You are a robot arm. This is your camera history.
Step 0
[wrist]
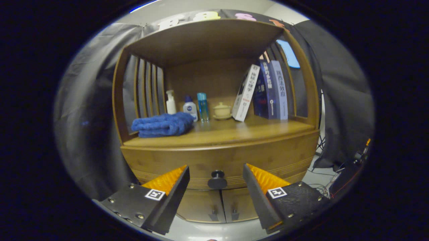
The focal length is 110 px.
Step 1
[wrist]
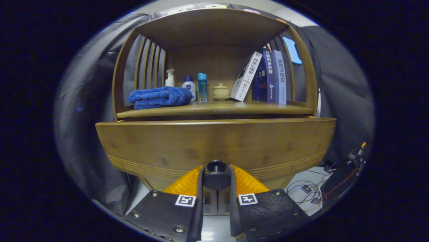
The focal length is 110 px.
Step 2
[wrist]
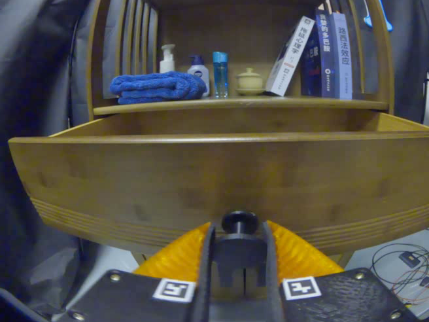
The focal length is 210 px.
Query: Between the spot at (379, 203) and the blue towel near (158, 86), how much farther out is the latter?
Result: about 8.6in
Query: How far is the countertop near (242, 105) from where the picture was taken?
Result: about 11.9in
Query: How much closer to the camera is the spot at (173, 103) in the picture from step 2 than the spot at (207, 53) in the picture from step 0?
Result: 3.6in
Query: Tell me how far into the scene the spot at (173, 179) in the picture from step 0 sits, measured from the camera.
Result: about 4.0in
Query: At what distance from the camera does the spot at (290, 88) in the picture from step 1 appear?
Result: about 11.9in
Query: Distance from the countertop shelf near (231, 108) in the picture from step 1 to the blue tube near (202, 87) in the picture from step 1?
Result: about 11.4in
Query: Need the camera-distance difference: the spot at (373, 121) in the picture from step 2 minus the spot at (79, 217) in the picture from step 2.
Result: about 4.6in
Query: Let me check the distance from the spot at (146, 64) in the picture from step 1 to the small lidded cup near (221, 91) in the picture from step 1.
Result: about 13.2in
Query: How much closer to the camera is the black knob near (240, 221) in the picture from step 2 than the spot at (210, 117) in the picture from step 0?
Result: 15.7in
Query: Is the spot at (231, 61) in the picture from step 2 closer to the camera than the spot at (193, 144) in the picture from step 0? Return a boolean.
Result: false
